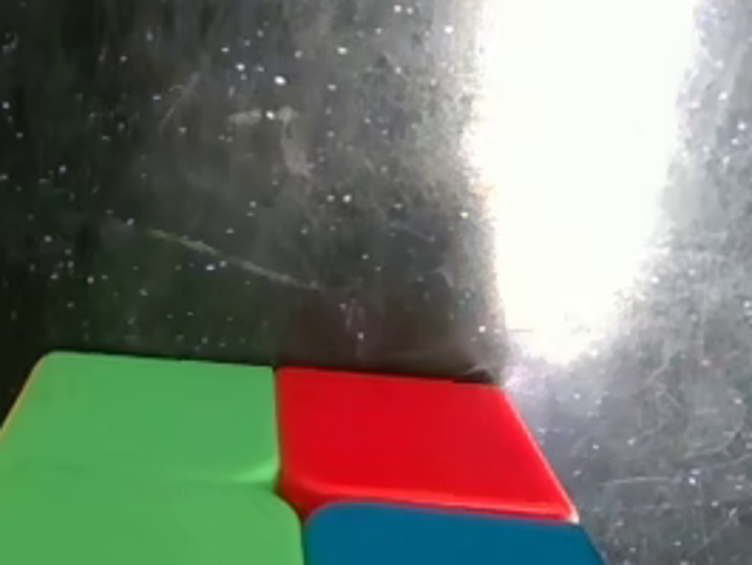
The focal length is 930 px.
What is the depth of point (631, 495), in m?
0.108
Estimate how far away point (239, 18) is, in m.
0.090
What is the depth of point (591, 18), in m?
0.091
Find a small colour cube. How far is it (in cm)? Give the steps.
Location: (395, 441)
Endpoints: (281, 442), (534, 445)
Size in pixels = √((534 − 281)² + (445 − 442)²) = 253 px
Real size ≈ 2.5 cm
Depth = focal length × real size ÷ size in pixels = 930 × 2.5 ÷ 253 = 9.2 cm
